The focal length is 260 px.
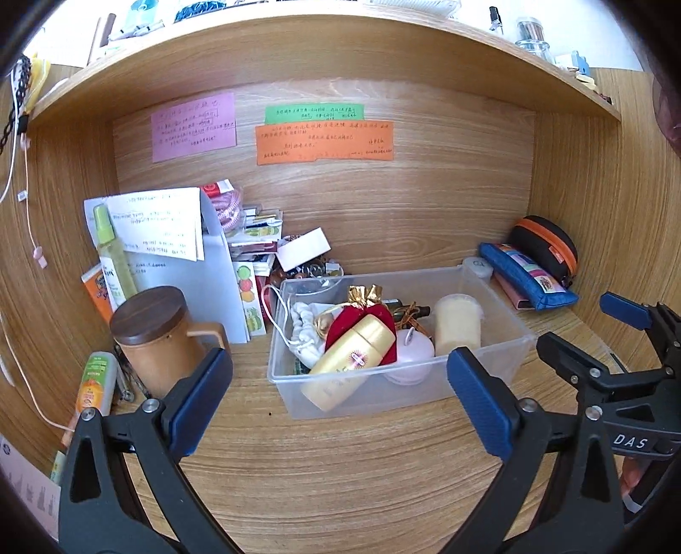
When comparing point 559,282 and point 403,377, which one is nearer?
point 403,377

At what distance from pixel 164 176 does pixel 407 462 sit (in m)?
0.493

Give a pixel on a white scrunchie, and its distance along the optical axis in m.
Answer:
(304, 324), 0.281 m

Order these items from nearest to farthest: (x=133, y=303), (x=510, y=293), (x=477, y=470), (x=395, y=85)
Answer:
(x=477, y=470) → (x=133, y=303) → (x=395, y=85) → (x=510, y=293)

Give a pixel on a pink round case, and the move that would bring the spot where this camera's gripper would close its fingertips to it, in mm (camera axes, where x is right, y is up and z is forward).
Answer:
(411, 350), offset (73, -41, 127)

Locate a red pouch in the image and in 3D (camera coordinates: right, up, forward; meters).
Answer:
[345,322], at (0.005, -0.046, 0.260)

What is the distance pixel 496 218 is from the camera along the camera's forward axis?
1.476 feet

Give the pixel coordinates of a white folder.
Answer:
(213, 273)

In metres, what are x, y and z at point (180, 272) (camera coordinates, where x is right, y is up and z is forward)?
(-0.198, 0.005, 0.282)

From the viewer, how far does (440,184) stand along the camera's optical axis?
0.409 meters

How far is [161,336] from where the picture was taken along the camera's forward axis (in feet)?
0.603

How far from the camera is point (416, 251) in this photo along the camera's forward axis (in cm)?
45.9

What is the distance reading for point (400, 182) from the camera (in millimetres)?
399

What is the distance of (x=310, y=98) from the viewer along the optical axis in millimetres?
315

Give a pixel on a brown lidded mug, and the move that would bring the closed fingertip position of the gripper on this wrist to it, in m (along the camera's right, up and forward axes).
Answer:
[155, 337], offset (-0.158, -0.017, 0.050)

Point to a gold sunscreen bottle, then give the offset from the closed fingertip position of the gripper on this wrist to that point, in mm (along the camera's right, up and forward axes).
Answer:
[353,362], offset (13, -46, 105)

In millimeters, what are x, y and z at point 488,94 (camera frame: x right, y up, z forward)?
(250, 306, 310)

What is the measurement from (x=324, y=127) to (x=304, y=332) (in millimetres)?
286

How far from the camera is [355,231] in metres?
0.427

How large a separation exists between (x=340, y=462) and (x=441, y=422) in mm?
107

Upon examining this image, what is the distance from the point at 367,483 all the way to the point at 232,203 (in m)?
0.334

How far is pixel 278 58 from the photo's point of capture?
0.213 metres

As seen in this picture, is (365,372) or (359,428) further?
(359,428)
